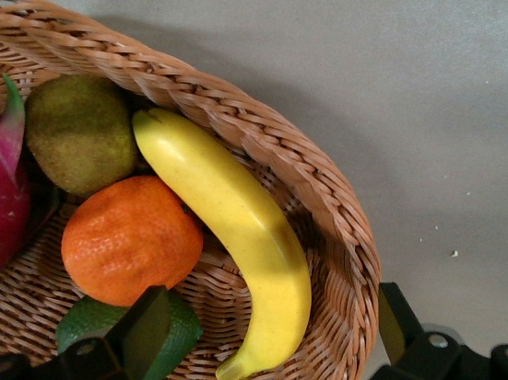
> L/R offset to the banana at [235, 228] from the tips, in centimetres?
left: 2.3 cm
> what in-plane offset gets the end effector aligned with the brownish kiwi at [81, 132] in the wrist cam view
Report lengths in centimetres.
left: 10.3 cm / up: 7.2 cm
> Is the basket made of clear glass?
No, the basket is woven wicker, not clear glass.
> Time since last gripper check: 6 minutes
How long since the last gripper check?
The last gripper check was 6 minutes ago.
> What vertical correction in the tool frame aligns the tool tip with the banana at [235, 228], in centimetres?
up: 1.8 cm
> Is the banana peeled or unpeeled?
The banana is unpeeled.
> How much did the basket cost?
Can't tell from the photo.
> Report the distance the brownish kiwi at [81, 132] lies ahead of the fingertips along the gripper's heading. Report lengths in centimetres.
3.4 cm
